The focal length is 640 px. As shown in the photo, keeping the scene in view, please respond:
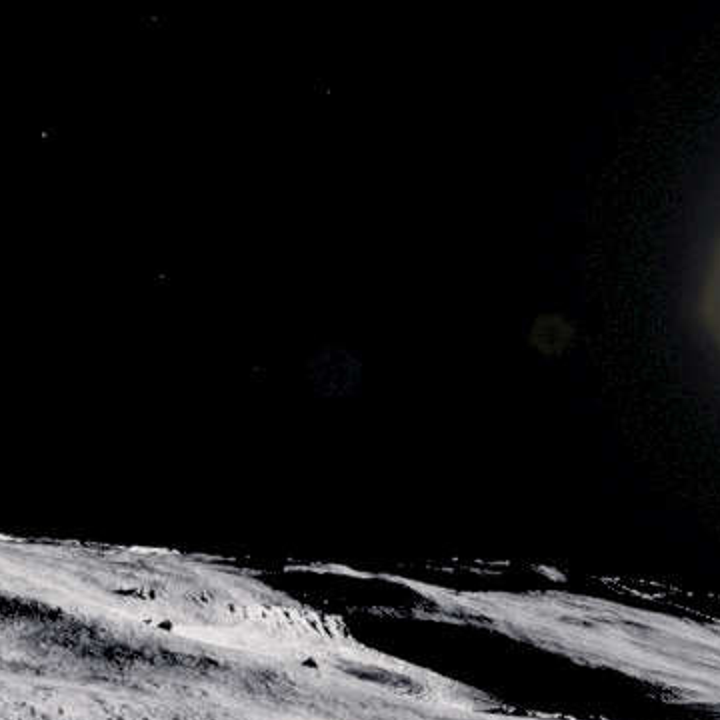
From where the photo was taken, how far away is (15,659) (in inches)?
3456

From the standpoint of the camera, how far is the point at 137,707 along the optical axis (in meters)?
50.1

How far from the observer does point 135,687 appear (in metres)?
77.2

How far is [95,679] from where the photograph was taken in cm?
8020

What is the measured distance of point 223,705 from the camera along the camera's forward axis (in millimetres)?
72389

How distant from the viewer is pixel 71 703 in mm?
48175

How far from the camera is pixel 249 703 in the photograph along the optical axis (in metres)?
76.3
